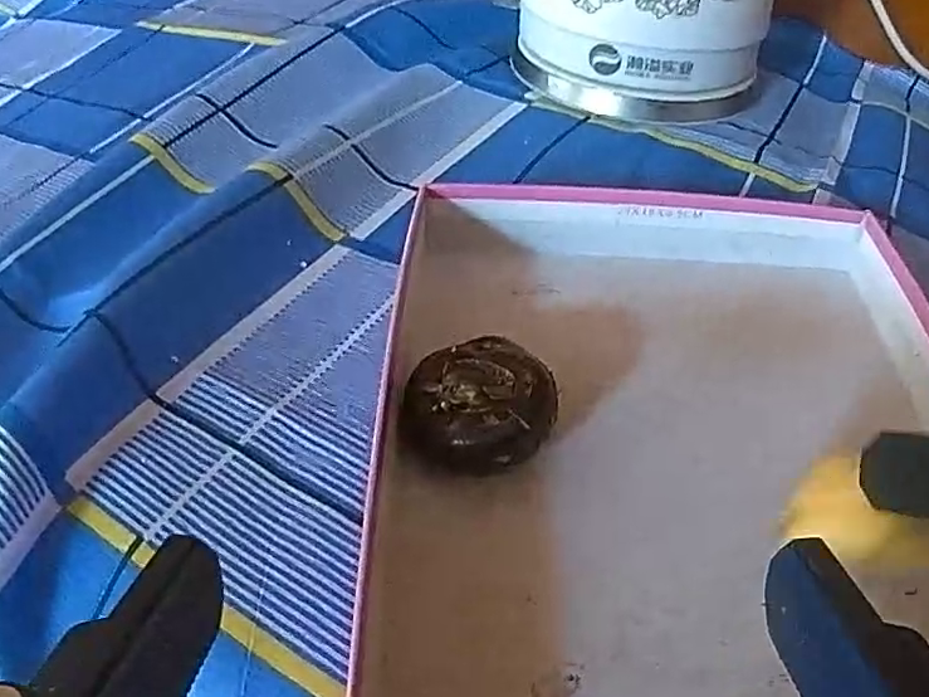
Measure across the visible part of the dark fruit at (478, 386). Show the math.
Physical size ~ 4.2 cm
Edges: (478, 337), (478, 476)
Size in the image = 476 - 337 = 139 px
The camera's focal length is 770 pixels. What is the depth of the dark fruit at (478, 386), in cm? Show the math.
Depth = focal length * physical size / size in the image = 770 * 4.2 / 139 = 23.3 cm
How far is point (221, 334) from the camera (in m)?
0.268
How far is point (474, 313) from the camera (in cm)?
27.5
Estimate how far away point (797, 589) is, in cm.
10.0
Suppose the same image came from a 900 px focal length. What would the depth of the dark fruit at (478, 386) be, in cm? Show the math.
Depth = focal length * physical size / size in the image = 900 * 4.2 / 139 = 27.2 cm
